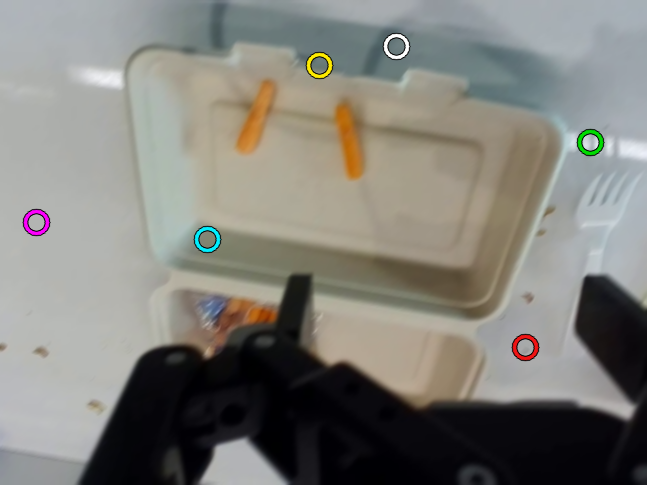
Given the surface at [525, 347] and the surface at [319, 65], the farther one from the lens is the surface at [525, 347].
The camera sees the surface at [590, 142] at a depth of 0.266 m.
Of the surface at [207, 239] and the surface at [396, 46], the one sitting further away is the surface at [207, 239].
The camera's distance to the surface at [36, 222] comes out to 0.381 m.
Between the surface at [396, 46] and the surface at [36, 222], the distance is 0.294 m.
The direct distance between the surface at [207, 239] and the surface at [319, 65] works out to 0.139 m.
